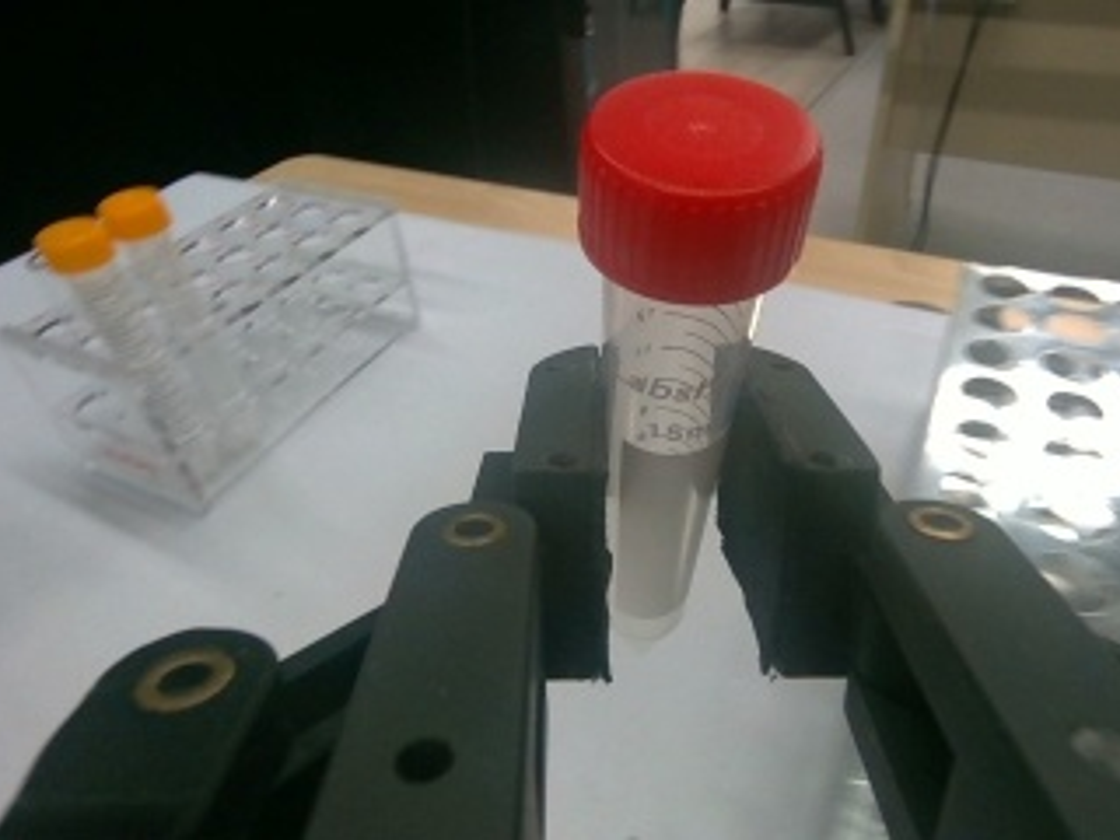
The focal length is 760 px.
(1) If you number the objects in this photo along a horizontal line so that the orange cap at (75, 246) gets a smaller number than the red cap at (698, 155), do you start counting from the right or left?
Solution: left
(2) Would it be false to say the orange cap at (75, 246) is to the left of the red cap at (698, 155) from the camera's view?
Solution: no
